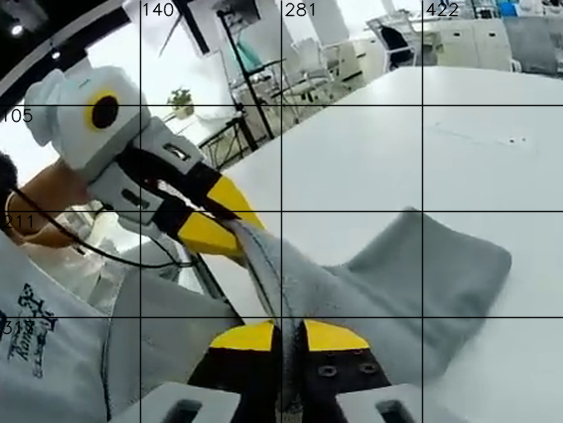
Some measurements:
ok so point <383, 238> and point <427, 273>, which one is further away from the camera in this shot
Point <383, 238>
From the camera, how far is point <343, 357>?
~7.9 cm
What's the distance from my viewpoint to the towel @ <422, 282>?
~29.1 cm
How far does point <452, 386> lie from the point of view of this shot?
~18.4 cm
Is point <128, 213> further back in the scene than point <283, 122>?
No
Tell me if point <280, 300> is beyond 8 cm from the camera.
Yes
